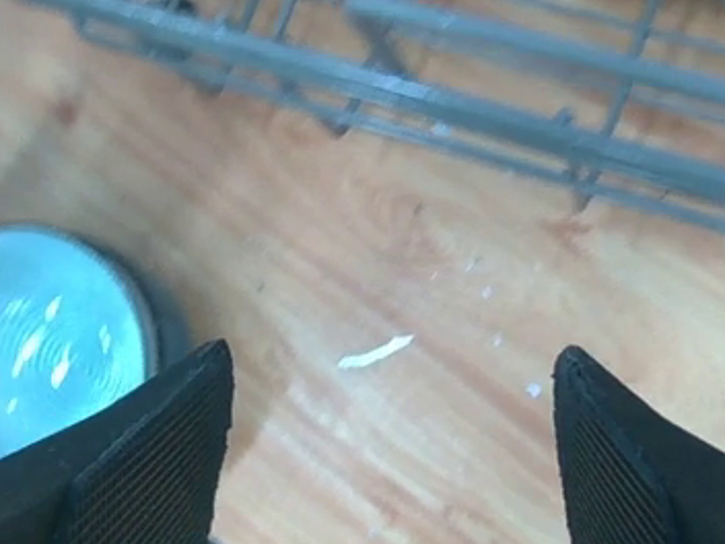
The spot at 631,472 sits 9.2 cm from the camera.
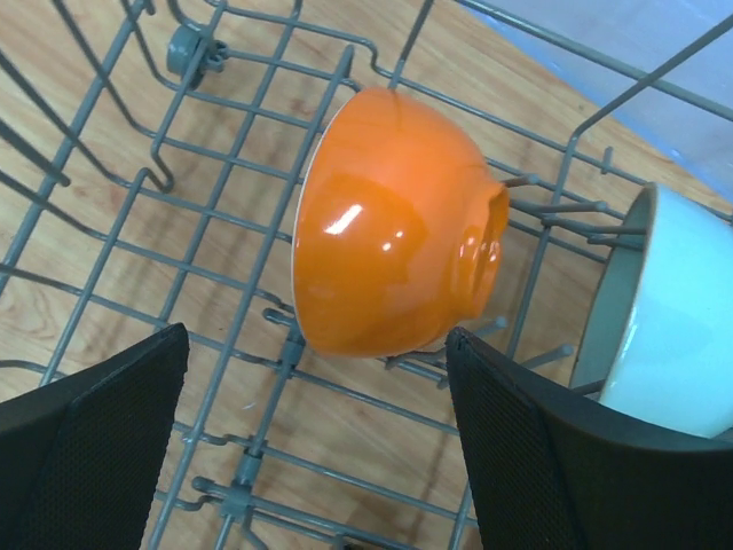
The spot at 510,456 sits 9.8 cm from the camera.
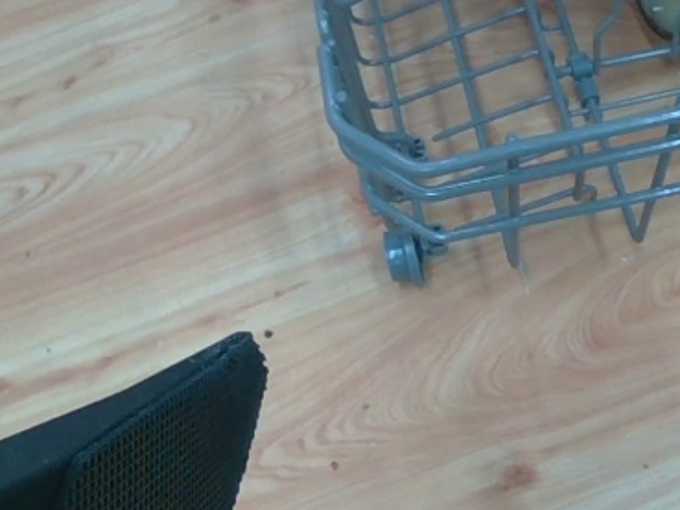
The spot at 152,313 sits 45.0 cm from the camera.
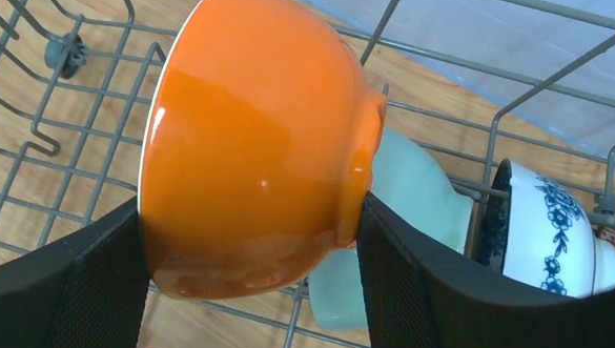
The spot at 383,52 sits 39.0 cm from the camera.
